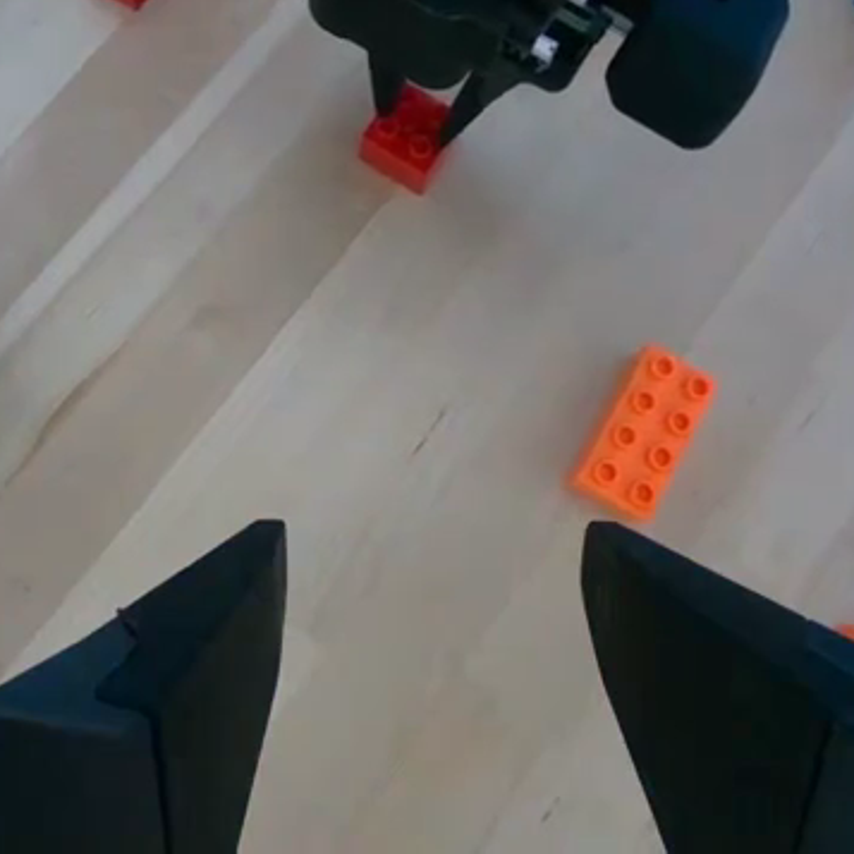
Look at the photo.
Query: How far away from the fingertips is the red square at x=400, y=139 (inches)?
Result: Approx. 9.9 in.
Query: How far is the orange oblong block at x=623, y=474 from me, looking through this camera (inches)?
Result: Approx. 11.9 in.
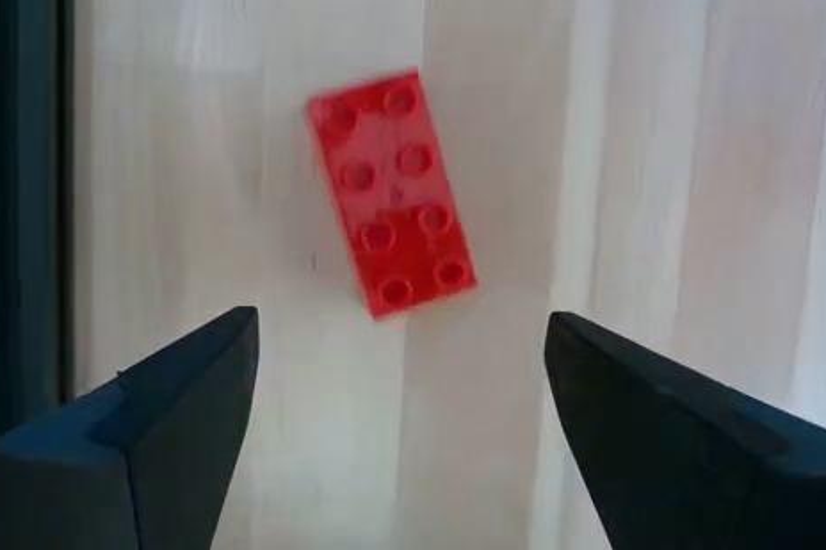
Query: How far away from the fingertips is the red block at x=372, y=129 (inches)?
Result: Approx. 2.6 in.
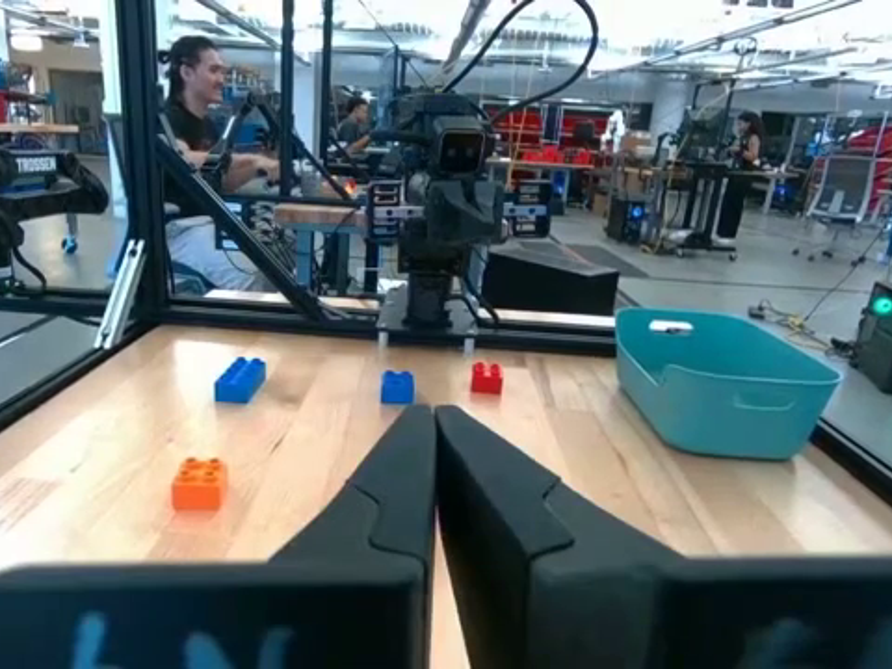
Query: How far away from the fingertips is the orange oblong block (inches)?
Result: Approx. 13.5 in.
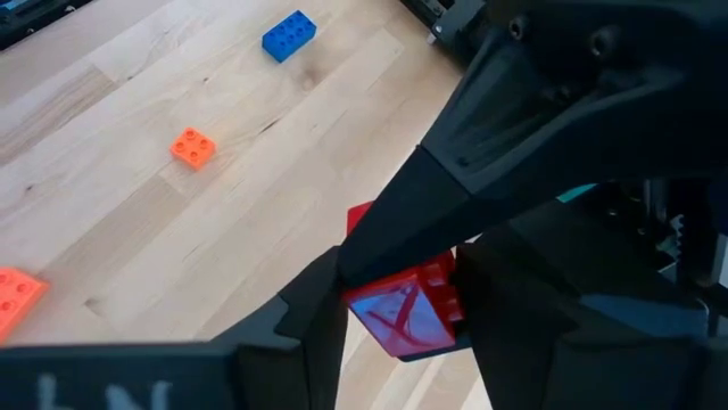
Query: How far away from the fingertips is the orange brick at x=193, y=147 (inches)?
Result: Approx. 13.3 in.
